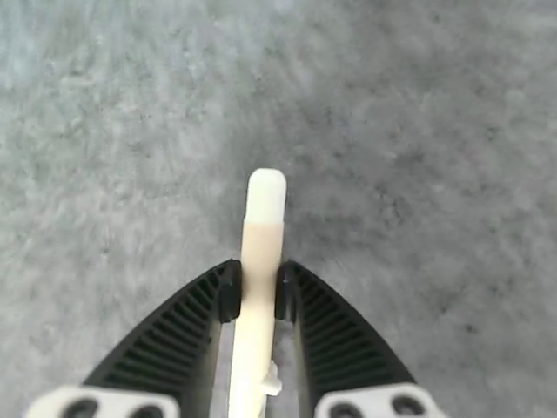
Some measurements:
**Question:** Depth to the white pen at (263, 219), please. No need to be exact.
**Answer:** Roughly 12 centimetres.

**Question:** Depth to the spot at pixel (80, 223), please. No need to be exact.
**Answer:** Roughly 14 centimetres.

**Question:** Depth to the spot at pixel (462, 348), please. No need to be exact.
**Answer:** Roughly 13 centimetres.

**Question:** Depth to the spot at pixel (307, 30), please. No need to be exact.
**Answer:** Roughly 12 centimetres.

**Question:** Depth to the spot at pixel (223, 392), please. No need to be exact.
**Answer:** Roughly 15 centimetres.

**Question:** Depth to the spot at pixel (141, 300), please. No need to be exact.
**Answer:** Roughly 14 centimetres.

